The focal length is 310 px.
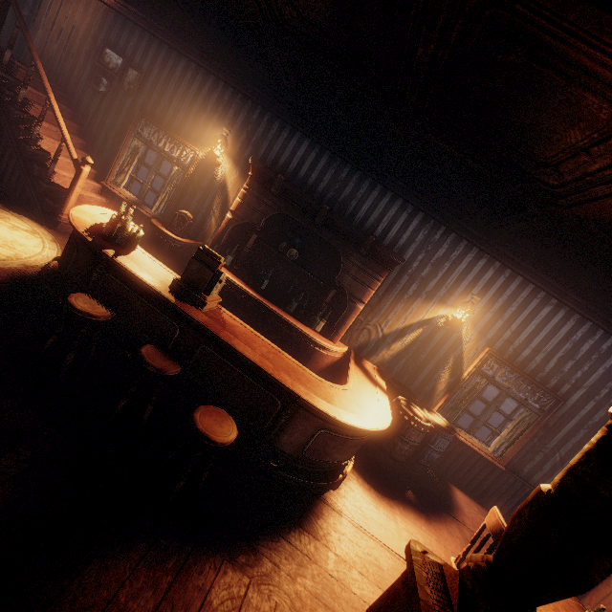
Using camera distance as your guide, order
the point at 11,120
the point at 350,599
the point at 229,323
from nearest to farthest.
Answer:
the point at 350,599 → the point at 229,323 → the point at 11,120

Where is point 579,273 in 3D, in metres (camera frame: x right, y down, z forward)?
(3.74, -0.45, 4.19)

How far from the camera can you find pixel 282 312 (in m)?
5.35

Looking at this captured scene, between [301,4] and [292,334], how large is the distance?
159 inches

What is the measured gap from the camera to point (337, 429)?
3328 mm

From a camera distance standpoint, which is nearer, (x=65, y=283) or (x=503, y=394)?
(x=65, y=283)

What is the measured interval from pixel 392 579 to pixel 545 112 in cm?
429

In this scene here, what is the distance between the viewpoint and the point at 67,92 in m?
6.31

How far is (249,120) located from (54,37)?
4552 mm

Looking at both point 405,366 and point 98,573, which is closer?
point 98,573

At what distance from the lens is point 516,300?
17.4 feet

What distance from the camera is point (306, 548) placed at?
2.82 metres

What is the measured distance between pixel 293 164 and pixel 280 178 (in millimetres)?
704

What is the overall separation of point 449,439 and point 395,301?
2.43m

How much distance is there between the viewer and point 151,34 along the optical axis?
5.86 metres

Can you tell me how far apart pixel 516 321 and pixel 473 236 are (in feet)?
5.49

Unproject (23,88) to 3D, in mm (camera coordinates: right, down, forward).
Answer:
(-4653, -3582, 5039)

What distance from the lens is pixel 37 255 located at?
4.25m

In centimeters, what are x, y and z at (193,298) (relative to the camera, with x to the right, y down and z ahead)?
(-127, -8, 347)

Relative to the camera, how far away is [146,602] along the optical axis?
1863 millimetres

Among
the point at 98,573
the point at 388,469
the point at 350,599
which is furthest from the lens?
the point at 388,469

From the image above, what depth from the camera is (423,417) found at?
4.81 metres

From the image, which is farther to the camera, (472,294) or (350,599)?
(472,294)
